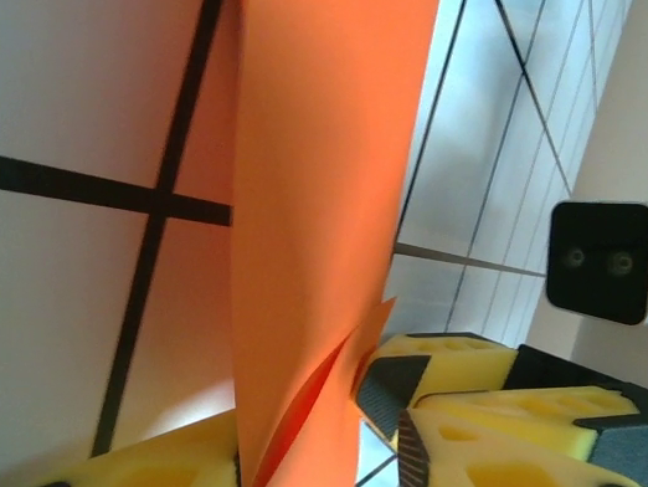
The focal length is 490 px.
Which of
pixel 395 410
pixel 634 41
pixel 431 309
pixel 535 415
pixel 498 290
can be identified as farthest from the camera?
pixel 634 41

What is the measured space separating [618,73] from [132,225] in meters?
0.72

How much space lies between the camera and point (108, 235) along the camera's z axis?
0.238ft

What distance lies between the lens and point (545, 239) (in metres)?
0.50

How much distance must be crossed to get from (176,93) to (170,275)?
1.19 inches

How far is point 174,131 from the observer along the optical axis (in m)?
0.08

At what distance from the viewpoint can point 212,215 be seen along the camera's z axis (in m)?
0.09

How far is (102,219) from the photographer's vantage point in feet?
0.23

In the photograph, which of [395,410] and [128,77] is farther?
[395,410]

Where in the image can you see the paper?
[317,199]

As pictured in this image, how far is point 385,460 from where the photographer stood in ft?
0.74

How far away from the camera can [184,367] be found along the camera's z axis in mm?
94

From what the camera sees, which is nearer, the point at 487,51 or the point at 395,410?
the point at 395,410

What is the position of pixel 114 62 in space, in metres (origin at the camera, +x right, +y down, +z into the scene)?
(-0.028, -0.024, 0.066)

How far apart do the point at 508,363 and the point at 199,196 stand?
13.1cm

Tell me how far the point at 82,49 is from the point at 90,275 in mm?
31

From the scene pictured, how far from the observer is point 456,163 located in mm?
197

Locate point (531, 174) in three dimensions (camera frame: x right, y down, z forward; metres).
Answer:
(0.145, -0.048, 0.341)
